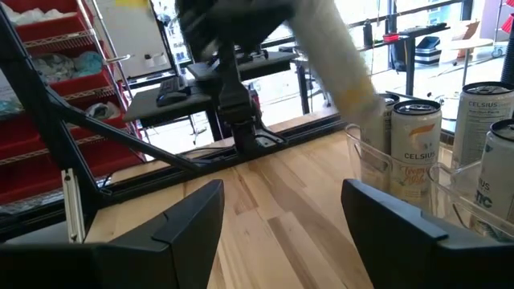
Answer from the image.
The soda can at 495,192 is located 26 cm from the end effector's fingertips.
